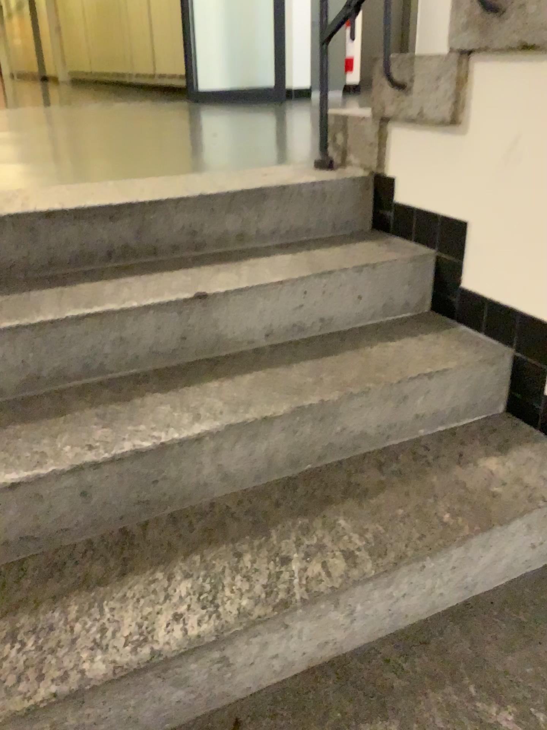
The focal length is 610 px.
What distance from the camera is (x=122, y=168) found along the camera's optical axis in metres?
1.95

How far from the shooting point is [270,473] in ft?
4.09

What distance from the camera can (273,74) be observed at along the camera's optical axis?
4.62 m

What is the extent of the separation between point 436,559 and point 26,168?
176 centimetres

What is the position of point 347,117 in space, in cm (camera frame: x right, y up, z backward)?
(21, 69, -174)

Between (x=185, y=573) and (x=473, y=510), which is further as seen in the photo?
(x=473, y=510)

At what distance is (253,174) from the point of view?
70.4 inches

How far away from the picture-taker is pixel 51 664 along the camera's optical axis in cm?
87

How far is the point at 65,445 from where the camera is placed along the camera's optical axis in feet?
3.59

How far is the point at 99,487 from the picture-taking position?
3.57 ft

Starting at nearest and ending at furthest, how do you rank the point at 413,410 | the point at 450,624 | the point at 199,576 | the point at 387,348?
1. the point at 199,576
2. the point at 450,624
3. the point at 413,410
4. the point at 387,348

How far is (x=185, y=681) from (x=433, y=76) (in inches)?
53.8

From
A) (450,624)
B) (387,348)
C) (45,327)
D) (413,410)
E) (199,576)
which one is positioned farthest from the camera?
(387,348)

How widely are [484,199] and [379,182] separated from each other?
0.43m

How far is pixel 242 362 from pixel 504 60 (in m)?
0.85

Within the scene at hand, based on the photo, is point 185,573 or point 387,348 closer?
point 185,573

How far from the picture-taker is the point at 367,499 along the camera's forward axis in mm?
1191

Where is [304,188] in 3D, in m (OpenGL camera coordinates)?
(0.09, 0.47, -1.71)

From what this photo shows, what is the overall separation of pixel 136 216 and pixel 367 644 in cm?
110

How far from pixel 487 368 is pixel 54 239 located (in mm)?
1061

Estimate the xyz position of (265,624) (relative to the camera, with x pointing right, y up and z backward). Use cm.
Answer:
(-1, -43, -97)

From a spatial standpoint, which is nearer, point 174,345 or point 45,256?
point 174,345

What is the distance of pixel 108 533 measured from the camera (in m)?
1.11
